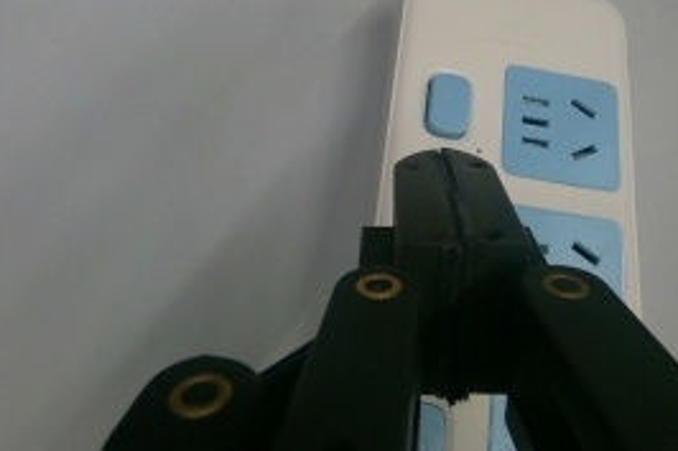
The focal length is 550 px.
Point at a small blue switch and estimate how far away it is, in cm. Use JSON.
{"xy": [449, 87], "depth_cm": 15.1}
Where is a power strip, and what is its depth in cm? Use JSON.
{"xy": [508, 87], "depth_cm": 15.5}
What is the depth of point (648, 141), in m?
0.190
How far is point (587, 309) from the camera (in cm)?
6.3
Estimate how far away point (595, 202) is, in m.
0.146
